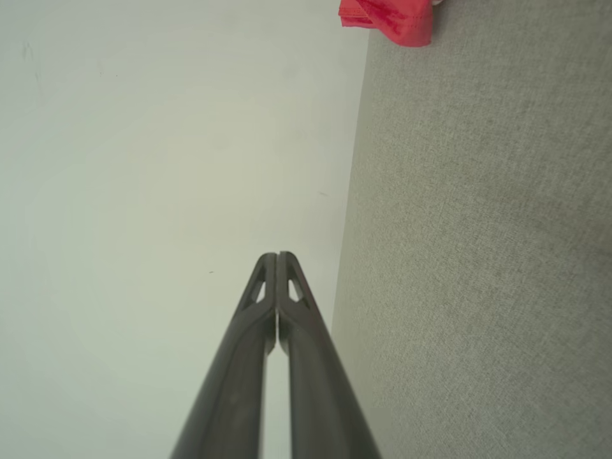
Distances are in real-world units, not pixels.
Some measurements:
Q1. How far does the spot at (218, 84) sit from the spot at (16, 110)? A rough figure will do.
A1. 0.33 m

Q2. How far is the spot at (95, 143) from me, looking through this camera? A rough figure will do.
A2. 0.54 m

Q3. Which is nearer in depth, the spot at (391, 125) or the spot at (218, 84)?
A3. the spot at (391, 125)

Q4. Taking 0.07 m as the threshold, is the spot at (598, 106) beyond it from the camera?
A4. yes

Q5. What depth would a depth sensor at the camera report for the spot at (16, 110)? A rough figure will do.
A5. 0.48 m

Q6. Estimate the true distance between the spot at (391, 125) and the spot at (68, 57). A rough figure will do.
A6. 0.53 m

